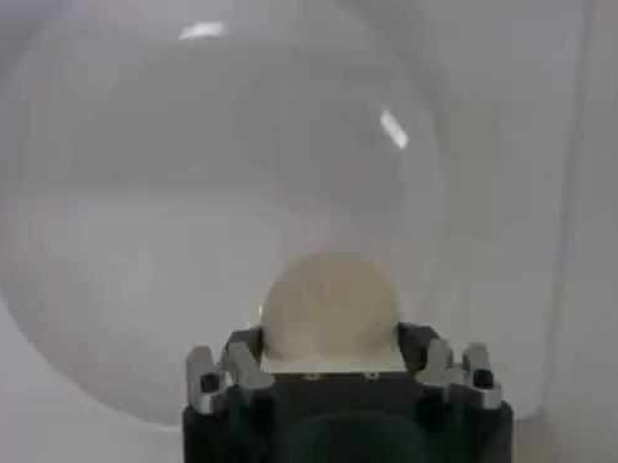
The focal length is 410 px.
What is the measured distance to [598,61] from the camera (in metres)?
0.37

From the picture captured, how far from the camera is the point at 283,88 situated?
0.30 meters

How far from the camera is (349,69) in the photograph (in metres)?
0.30

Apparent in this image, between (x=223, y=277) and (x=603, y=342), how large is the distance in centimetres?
34.5

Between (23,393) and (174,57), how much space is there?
0.25 meters

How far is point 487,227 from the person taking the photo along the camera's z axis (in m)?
0.37

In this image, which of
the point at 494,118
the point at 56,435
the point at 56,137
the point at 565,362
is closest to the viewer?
the point at 56,137

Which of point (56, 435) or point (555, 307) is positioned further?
point (555, 307)

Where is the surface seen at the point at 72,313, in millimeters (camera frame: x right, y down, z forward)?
(-154, 54, 266)

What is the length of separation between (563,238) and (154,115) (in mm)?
385

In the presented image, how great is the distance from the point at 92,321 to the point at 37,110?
0.14 m

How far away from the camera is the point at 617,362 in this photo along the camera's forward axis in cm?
35.5

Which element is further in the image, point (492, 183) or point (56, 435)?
point (492, 183)

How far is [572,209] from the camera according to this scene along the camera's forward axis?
15.59 inches

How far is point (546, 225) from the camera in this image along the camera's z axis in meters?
0.39

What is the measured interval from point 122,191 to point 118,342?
102 millimetres

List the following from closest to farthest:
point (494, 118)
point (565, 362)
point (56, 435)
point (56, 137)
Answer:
point (56, 137)
point (56, 435)
point (494, 118)
point (565, 362)

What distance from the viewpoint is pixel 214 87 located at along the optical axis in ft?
0.93

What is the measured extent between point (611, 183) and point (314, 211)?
0.892 feet

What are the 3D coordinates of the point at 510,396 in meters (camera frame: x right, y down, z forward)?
(0.204, 0.167, 0.407)

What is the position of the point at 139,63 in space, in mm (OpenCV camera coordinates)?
(-109, -108, 265)

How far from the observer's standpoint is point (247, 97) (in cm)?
29.1
